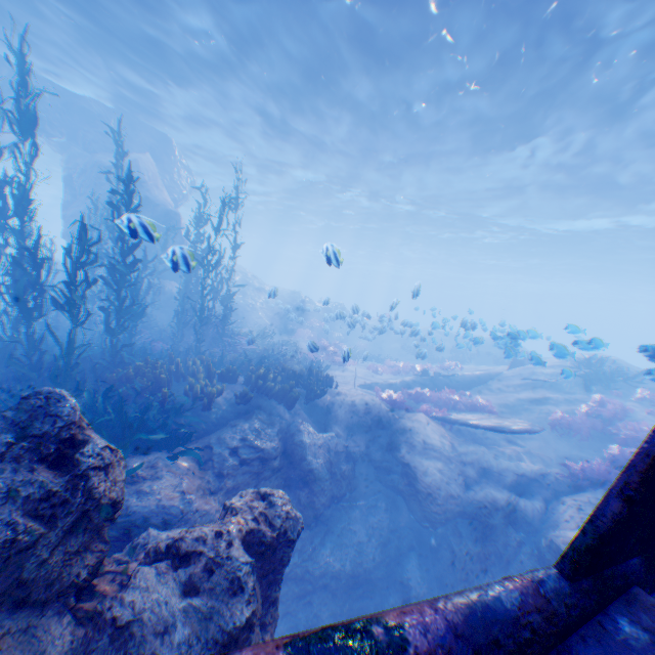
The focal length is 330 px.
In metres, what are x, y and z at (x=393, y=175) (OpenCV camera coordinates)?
(4.41, -10.16, 21.89)

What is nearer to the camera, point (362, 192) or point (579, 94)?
point (579, 94)

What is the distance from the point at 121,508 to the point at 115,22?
1735 centimetres

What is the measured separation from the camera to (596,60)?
10648mm

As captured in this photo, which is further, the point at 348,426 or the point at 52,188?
the point at 52,188

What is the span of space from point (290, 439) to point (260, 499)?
514 centimetres

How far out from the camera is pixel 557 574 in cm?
173

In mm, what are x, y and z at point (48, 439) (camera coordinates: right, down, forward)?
(-2259, 908, 2652)

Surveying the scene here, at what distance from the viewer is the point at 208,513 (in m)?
5.49

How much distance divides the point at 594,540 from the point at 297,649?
1.58 metres

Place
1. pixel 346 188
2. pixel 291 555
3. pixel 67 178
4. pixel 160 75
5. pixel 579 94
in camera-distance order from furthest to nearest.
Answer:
pixel 346 188
pixel 67 178
pixel 160 75
pixel 579 94
pixel 291 555

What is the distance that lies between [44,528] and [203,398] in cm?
623

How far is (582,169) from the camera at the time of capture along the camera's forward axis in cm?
1730

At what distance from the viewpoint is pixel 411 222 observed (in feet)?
105

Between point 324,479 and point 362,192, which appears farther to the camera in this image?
point 362,192

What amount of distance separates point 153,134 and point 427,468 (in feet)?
79.7

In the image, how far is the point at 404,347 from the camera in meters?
27.5

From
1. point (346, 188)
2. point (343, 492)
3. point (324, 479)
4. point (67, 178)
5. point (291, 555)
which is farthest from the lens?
point (346, 188)

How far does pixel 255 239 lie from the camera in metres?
58.0

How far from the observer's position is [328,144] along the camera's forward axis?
19156mm

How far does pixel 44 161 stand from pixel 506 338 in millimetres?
42439

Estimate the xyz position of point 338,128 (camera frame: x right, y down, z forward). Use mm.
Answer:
(565, -10466, 17219)

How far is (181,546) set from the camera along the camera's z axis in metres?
3.00
